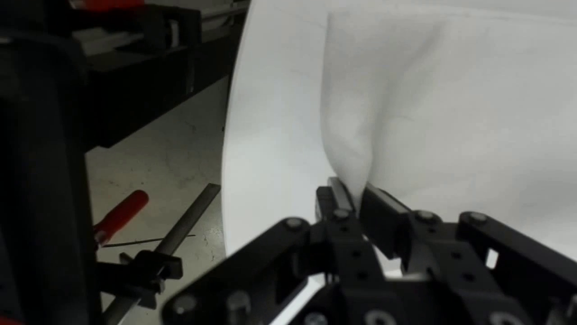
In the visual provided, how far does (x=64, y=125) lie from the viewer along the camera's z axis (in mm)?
180

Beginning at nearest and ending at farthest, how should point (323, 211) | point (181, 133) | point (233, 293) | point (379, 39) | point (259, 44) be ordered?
point (233, 293) < point (323, 211) < point (379, 39) < point (259, 44) < point (181, 133)

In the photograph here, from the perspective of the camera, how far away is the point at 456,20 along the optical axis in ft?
0.562

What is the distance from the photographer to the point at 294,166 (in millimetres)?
226

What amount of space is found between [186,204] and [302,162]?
3.776 feet

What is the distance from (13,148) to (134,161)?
113.7 cm

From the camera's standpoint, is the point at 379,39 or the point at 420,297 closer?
the point at 420,297

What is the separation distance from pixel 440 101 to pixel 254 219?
0.491 feet

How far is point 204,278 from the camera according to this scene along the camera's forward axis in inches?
3.65

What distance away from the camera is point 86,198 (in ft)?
0.696

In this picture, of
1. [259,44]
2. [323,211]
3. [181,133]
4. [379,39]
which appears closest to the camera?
[323,211]

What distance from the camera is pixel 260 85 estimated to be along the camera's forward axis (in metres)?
0.204

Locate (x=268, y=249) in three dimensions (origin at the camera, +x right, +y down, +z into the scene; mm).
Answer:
(-7, 27, 106)

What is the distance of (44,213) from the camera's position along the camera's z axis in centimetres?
20.7

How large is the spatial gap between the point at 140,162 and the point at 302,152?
1166mm

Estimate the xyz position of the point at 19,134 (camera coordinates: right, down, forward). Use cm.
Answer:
(-14.9, -1.6, 18.3)

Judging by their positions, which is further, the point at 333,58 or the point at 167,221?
the point at 167,221

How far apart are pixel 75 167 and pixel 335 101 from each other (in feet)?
0.514

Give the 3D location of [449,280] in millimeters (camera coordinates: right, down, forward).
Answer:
(42, 31, 88)

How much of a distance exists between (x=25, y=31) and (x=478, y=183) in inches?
10.12

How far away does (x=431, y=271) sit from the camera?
97mm

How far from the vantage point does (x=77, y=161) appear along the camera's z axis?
19.7 cm

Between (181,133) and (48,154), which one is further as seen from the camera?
(181,133)
